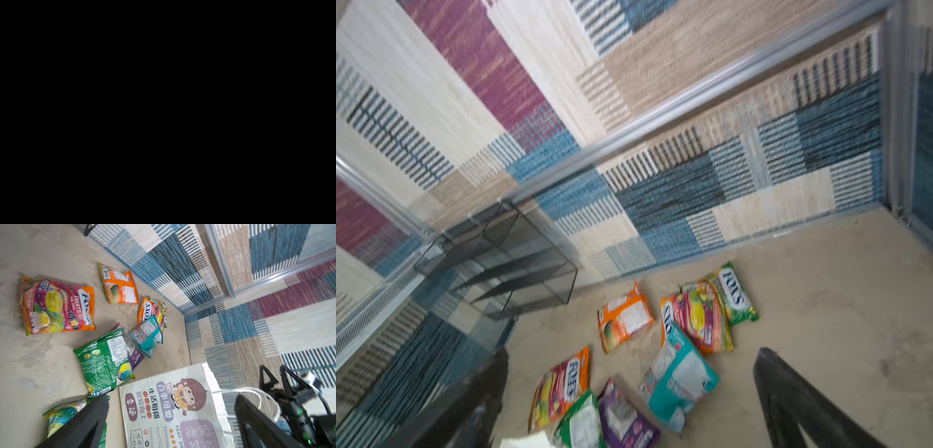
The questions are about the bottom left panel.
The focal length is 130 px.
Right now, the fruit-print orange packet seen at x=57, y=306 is 34.2 centimetres from the gripper tips.
